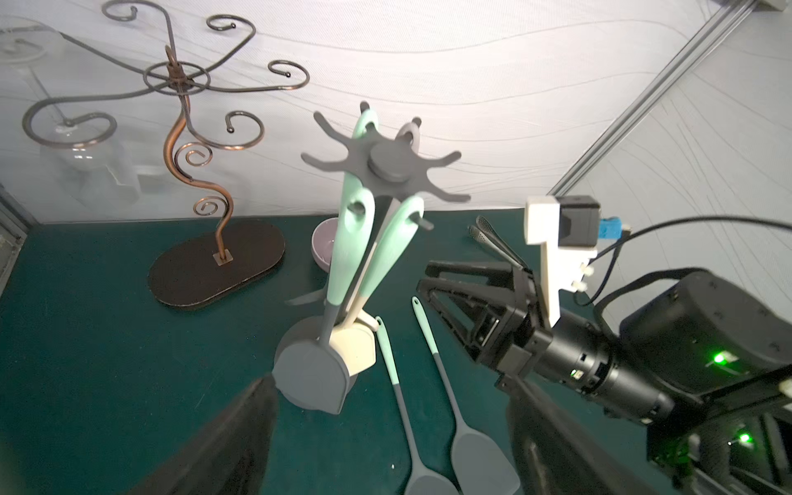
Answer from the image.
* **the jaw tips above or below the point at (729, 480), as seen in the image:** above
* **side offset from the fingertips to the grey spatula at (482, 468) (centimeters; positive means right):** 13.8
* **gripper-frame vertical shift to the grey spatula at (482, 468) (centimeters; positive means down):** 39.1
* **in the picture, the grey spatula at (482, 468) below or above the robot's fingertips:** below
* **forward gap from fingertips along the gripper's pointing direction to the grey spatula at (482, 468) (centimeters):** 16.6
